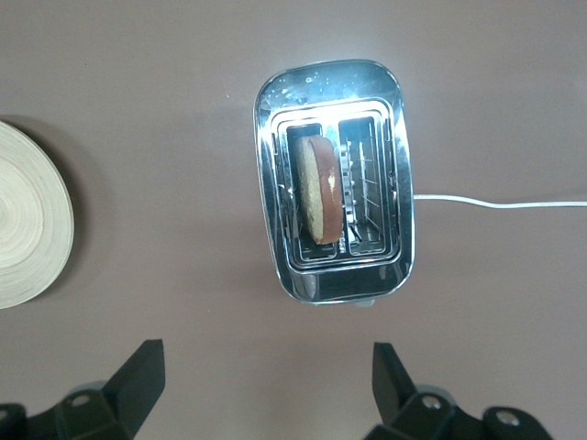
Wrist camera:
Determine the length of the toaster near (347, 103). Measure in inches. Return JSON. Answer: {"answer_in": 10}
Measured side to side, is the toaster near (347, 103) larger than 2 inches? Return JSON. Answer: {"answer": true}
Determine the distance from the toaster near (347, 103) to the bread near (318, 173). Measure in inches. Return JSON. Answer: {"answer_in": 3}
